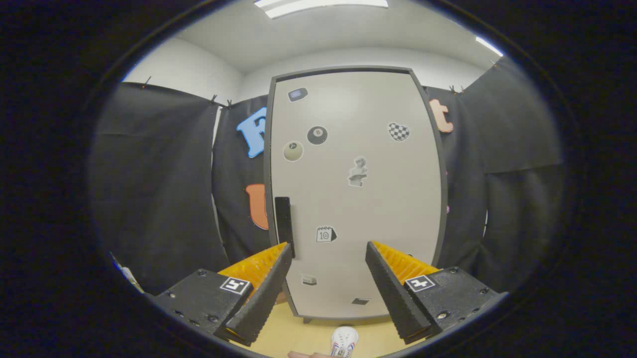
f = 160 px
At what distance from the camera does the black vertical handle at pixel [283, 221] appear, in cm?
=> Roughly 33.1 cm
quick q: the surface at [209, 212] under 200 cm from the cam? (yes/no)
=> Yes
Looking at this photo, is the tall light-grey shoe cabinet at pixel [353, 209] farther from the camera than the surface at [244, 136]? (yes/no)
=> No
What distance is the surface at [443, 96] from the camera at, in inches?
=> Roughly 30.7 in
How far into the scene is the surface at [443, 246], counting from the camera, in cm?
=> Roughly 81.6 cm
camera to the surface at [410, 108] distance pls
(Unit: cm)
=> Roughly 29.6 cm
